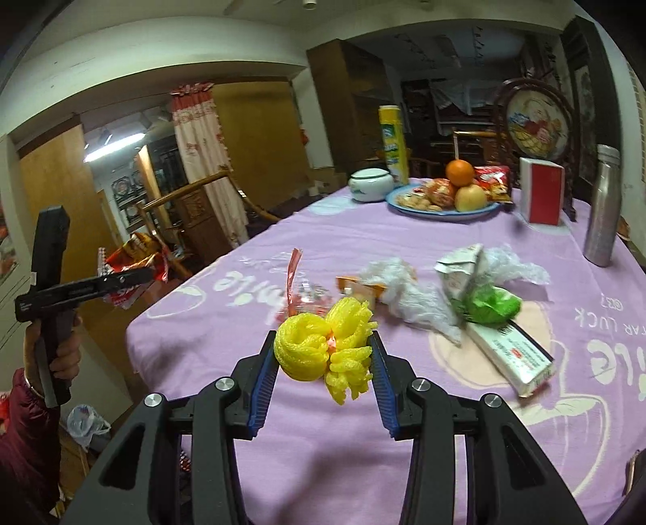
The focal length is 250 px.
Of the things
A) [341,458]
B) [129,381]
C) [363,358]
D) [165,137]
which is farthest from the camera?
[165,137]

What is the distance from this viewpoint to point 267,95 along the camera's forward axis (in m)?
1.982

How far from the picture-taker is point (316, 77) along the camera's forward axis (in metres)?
2.014

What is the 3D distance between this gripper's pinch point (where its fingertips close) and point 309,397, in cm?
12.3

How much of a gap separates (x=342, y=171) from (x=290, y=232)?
6.790 ft

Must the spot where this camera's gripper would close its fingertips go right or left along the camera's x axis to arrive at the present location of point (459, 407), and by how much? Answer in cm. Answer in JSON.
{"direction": "right", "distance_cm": 4.3}

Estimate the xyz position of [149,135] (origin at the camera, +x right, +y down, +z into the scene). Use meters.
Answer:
(-2.587, -2.060, 2.543)

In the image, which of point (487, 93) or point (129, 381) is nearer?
point (129, 381)

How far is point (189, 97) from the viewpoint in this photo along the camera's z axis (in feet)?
4.492

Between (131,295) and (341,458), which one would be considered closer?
(341,458)

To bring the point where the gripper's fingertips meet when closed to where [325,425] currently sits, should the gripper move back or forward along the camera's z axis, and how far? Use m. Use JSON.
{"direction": "forward", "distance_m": 0.061}

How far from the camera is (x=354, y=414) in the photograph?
195 millimetres

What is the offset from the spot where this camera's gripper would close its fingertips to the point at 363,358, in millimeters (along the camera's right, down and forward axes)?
(15, -2, -28)

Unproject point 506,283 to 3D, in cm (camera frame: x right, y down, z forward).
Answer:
(25.5, 1.1, 28.2)

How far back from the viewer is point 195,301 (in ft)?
1.373

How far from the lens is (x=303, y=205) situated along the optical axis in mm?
2263

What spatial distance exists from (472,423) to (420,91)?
573.9 cm

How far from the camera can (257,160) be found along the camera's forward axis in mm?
2100

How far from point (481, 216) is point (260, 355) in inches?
22.98

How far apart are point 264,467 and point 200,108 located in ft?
7.255

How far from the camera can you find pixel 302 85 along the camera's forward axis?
7.014ft

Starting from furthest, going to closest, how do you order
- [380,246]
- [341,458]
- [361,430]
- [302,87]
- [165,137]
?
1. [165,137]
2. [302,87]
3. [380,246]
4. [361,430]
5. [341,458]

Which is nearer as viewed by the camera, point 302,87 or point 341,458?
point 341,458

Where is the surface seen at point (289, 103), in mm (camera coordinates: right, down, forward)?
(-386, -1893, 2237)

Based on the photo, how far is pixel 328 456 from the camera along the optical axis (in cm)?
16.2

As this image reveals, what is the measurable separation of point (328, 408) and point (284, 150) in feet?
8.542

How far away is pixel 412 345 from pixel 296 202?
2.319m
